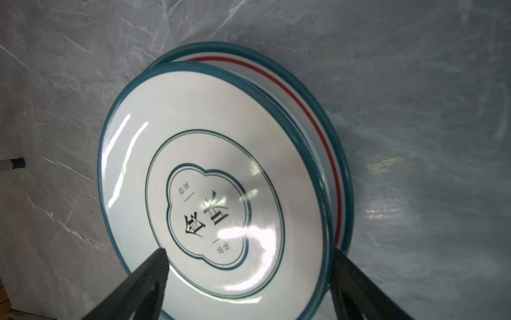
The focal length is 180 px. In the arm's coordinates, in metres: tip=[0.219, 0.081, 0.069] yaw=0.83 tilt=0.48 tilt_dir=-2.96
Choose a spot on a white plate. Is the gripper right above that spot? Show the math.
White plate: pixel (211, 187)
Going straight down, the gripper lands at: (259, 235)
Offset right in the picture ≈ -0.034 m
Offset up in the picture ≈ 0.024 m
Picture right, in the arm's axes = (cos(yaw), sin(yaw)) = (cos(0.83), sin(0.83)) = (0.675, 0.738)
Picture up, in the arm's axes = (-sin(yaw), cos(yaw)) = (-0.738, 0.675)
Move = offset right × picture right + offset up × picture up = -0.034 × (0.675, 0.738) + 0.024 × (-0.738, 0.675) = (-0.041, -0.009) m
New position = tip + move = (0.219, 0.081) + (-0.041, -0.009) = (0.178, 0.072) m
Distance to move = √((-0.041)² + (-0.009)²) = 0.042 m
Lined up (within 0.02 m)? 0.042 ≥ 0.02, so no
